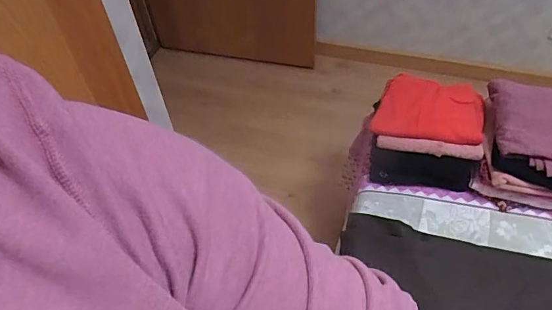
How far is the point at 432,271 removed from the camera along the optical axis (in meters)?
0.87

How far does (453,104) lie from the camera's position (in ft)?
3.23

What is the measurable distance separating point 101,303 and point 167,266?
0.03m

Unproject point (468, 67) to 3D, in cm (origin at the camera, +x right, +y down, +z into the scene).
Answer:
(89.6, -40.9, 196.7)

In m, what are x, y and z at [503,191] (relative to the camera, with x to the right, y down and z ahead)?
(0.495, 0.079, 0.912)

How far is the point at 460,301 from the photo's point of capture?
2.710 ft

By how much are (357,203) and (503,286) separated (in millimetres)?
344

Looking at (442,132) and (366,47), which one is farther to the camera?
(366,47)

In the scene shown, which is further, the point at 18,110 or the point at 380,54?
the point at 380,54

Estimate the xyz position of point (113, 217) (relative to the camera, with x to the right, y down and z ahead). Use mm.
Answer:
(-60, 23, 162)

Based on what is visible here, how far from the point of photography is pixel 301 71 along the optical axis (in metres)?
2.11

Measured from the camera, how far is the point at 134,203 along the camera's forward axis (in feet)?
0.56

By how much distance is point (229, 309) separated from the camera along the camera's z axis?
19.6 cm

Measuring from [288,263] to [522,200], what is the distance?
0.88m

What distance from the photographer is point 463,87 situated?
1060mm

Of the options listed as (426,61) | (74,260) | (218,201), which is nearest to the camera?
(74,260)

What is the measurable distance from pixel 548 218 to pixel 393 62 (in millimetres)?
1305

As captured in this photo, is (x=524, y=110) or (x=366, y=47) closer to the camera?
(x=524, y=110)

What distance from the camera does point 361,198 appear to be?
1.00 metres

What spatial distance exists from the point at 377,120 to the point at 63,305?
92.0 cm

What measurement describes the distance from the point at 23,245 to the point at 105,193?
0.03 metres

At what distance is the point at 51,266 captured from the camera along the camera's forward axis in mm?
150

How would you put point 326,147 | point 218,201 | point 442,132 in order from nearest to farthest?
point 218,201
point 442,132
point 326,147
